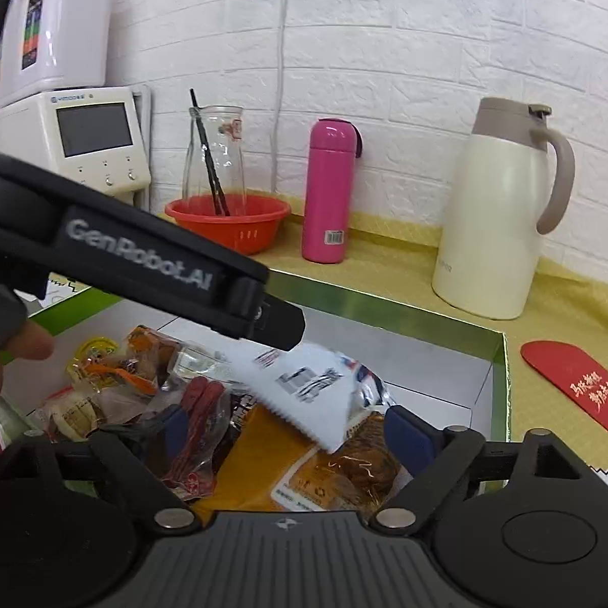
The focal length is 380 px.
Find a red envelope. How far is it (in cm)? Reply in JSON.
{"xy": [566, 365], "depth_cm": 31.0}
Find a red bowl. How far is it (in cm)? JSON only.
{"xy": [248, 234], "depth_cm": 49.5}
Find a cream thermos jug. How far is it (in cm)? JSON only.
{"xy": [498, 216], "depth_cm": 36.0}
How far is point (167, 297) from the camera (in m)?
0.087
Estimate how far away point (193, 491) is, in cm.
16.3
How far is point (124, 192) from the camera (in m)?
0.656
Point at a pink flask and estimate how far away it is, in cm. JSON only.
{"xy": [335, 143], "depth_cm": 44.8}
